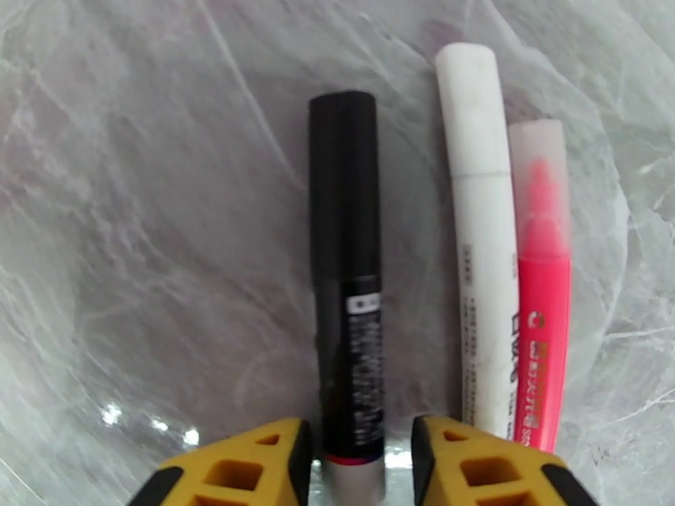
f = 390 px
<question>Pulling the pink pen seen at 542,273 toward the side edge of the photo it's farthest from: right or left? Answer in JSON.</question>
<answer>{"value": "left"}</answer>
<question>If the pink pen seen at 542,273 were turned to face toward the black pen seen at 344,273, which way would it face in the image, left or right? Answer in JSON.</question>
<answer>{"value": "left"}</answer>
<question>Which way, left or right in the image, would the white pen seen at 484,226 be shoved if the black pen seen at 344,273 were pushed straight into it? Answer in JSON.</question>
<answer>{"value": "right"}</answer>
